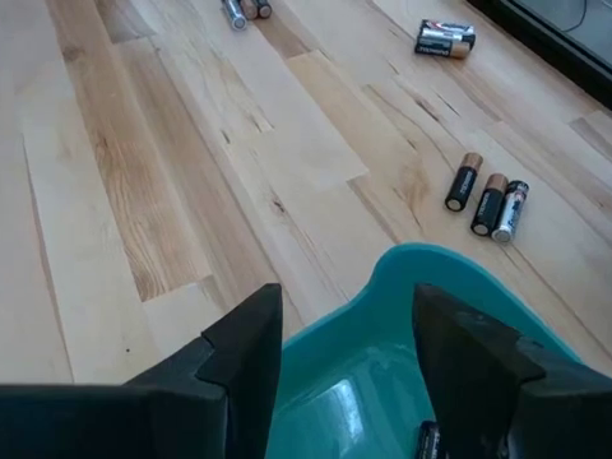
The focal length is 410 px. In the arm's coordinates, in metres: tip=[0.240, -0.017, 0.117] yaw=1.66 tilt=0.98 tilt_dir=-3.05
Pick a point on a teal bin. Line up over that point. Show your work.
Teal bin: pixel (352, 407)
Going straight down, the gripper lands at: (326, 408)
Gap right in the image: about 0.013 m
Gap up in the image: about 0.001 m
Image right, in the arm's axes = (cos(yaw), sin(yaw)) = (cos(1.66), sin(1.66)) = (-0.089, 0.996)
Image up, in the arm's axes = (-sin(yaw), cos(yaw)) = (-0.996, -0.089)
Move = gap right * image right + gap up * image up = 0.013 * (-0.089, 0.996) + 0.001 * (-0.996, -0.089) = (-0.002, 0.013) m
New position = tip + move = (0.240, -0.017) + (-0.002, 0.013) = (0.238, -0.004) m
Distance to move = sqrt((-0.002)^2 + 0.013^2) = 0.013 m
Lined up already (within 0.02 m)? 0.013 < 0.02, so yes
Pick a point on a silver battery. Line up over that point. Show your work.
Silver battery: pixel (239, 26)
Going straight down, the gripper lands at: (326, 408)
Gap right in the image: about -0.076 m
Gap up in the image: about 0.336 m
Image right, in the arm's axes = (cos(yaw), sin(yaw)) = (cos(1.66), sin(1.66)) = (-0.089, 0.996)
Image up, in the arm's axes = (-sin(yaw), cos(yaw)) = (-0.996, -0.089)
Move = gap right * image right + gap up * image up = -0.076 * (-0.089, 0.996) + 0.336 * (-0.996, -0.089) = (-0.328, -0.106) m
New position = tip + move = (0.240, -0.017) + (-0.328, -0.106) = (-0.088, -0.123) m
Distance to move = sqrt((-0.328)^2 + (-0.106)^2) = 0.345 m
Lined up already (within 0.02 m)? 0.345 >= 0.02, so no
